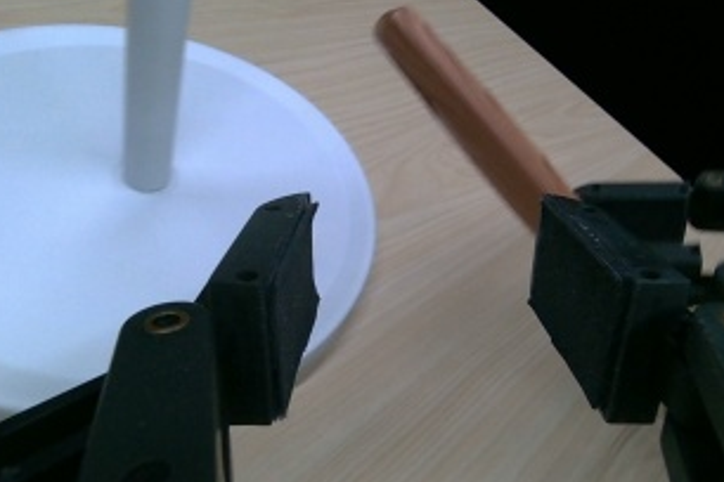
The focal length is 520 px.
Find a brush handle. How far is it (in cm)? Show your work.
Pixel: (490, 138)
Endpoints: (450, 130), (490, 97)
Span in pixels = √((490 − 450)² + (130 − 97)²) = 52 px
Physical span ≈ 1.4 cm
Distance from the camera = focal length × physical span / span in pixels = 520 × 1.4 / 52 = 14.0 cm
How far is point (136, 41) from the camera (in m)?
0.168
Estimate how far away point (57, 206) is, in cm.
19.5
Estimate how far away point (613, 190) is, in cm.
17.3
